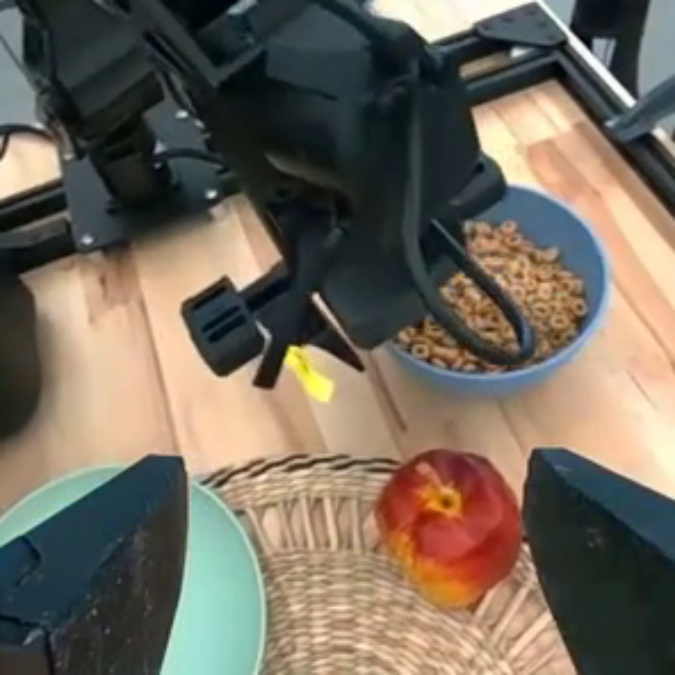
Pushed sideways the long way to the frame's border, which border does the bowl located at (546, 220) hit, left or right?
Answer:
left
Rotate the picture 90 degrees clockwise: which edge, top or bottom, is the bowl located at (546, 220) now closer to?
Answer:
bottom
